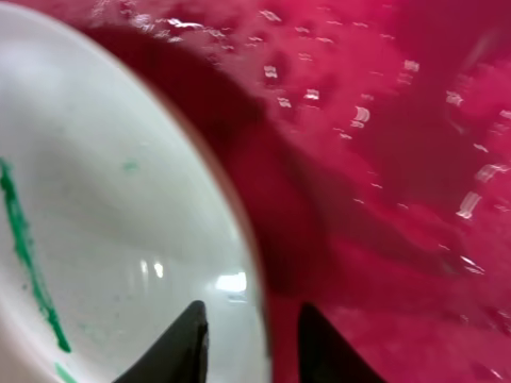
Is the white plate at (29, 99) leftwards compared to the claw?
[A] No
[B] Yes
B
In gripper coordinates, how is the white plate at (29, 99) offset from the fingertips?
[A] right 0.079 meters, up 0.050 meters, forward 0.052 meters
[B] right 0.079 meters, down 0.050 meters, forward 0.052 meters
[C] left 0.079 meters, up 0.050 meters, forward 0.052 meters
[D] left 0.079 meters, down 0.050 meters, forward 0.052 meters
C
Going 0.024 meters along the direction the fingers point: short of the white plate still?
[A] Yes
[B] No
A
